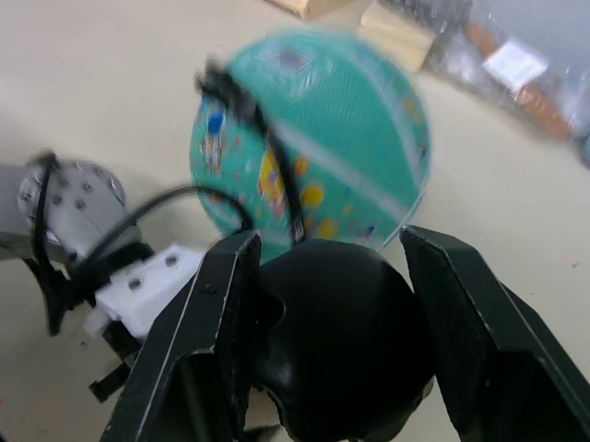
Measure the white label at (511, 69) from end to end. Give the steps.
Physical size ≈ 5.3 cm
Opposite edges: (501, 82), (527, 50)
Apparent size = √((527 - 501)² + (82 - 50)²) = 41 px
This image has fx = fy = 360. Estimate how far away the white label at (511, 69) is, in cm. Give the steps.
Distance from the camera = focal length × physical size / apparent size = 360 × 5.3 / 41 = 46.5 cm
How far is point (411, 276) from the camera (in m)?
0.092
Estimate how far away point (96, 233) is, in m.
0.215
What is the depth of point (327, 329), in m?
0.073
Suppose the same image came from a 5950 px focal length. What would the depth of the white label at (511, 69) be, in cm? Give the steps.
Distance from the camera = focal length × physical size / apparent size = 5950 × 5.3 / 41 = 769.1 cm
